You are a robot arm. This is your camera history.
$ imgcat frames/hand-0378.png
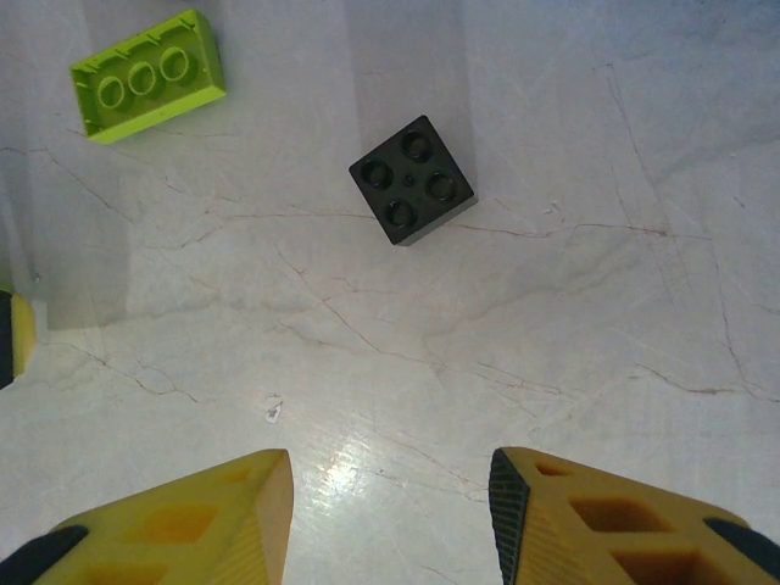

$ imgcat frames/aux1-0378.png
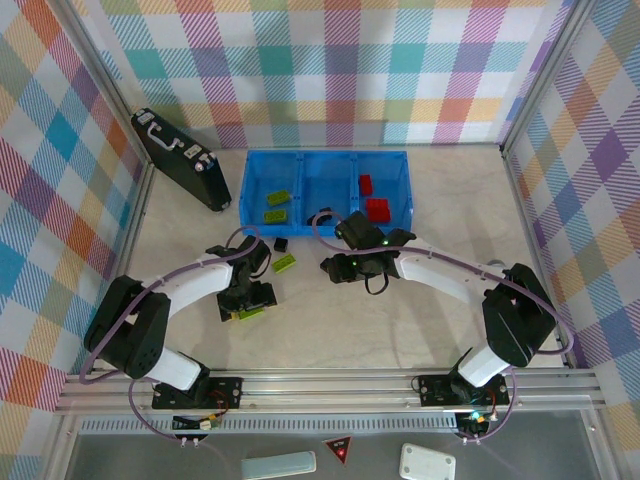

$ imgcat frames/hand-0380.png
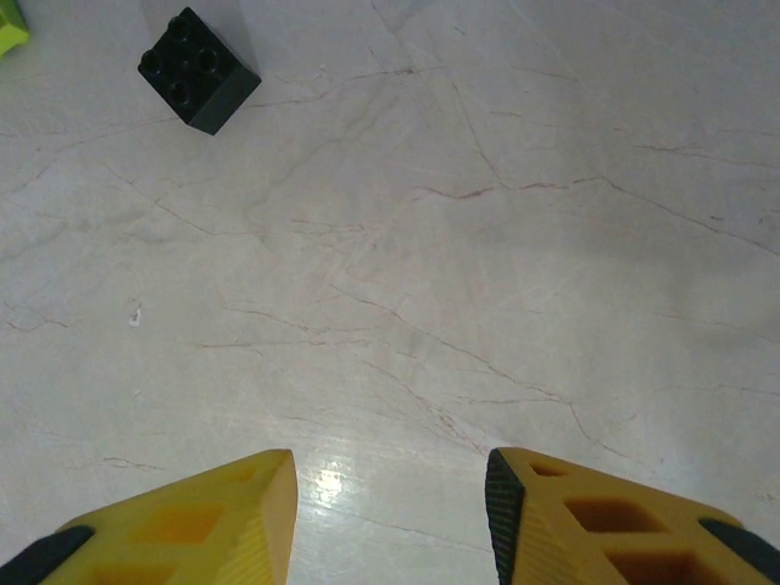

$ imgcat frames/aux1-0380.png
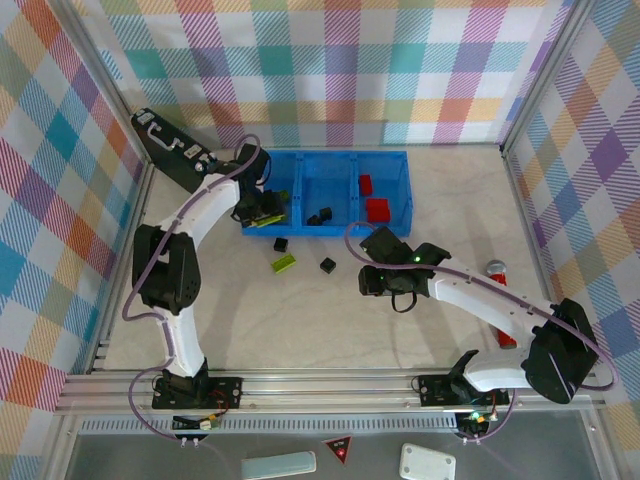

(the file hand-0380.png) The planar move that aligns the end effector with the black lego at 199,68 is 7.1 cm left and 7.0 cm up.
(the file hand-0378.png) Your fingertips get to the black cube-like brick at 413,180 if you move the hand 0.8 cm right, 3.7 cm up and 8.9 cm forward.
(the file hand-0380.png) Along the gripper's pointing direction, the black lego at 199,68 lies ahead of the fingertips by 12.7 cm.
